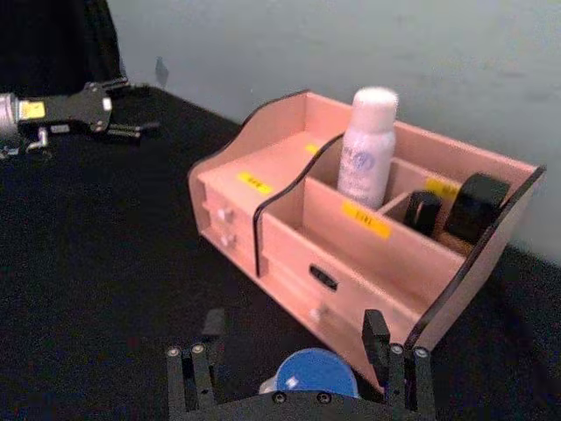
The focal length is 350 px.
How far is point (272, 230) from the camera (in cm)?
31.5
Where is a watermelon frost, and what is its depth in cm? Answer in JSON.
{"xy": [310, 374], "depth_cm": 23.0}
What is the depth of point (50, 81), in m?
0.870
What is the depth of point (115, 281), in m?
0.372
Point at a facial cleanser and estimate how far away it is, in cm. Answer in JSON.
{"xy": [368, 145], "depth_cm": 28.3}
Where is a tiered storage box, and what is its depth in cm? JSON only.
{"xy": [288, 236], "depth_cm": 29.9}
